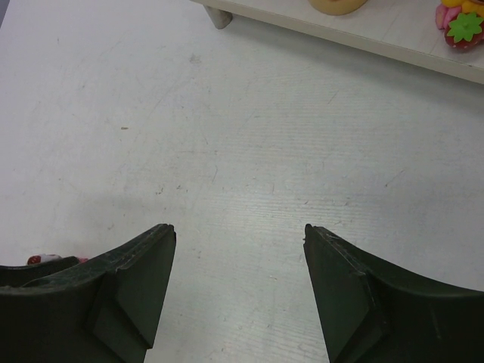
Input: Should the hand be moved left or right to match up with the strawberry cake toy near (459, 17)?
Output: Right.
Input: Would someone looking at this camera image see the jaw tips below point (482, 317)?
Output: No.
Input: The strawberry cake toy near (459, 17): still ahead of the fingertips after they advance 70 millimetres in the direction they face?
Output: Yes.
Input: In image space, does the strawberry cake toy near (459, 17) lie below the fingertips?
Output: No.
